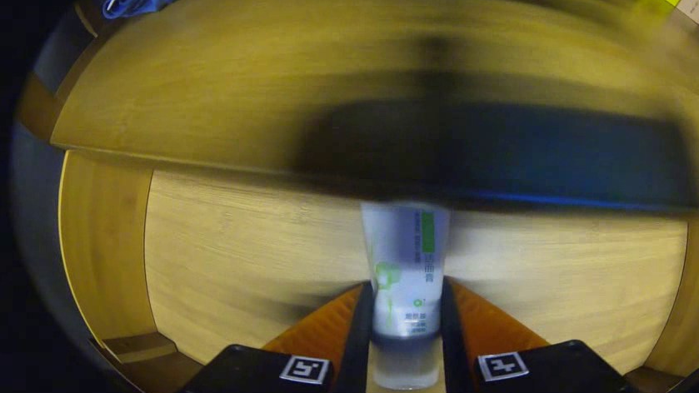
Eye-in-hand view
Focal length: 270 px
1. What's the camera depth reading for the surface at <613, 258> (millimetres)? Roughly is fine.
109 millimetres
2. Is the camera closer to the surface at <184, 256> than to the surface at <376, 22>?
no
3. In this picture, how far from the camera is the surface at <377, 14> (millimetres)? Roughly is fine.
120 millimetres
4. What depth does the camera see the surface at <377, 2> at (millimetres)? Roughly is fine.
119 millimetres
5. distance from the surface at <377, 2> to the surface at <613, 258> (millimetres)? Roughly is fine.
238 millimetres
6. The surface at <337, 325> — depth (millimetres)? Roughly is fine.
103 millimetres
7. What's the z-distance of the surface at <613, 325> from the camera (millimetres)? Roughly is fine.
112 millimetres
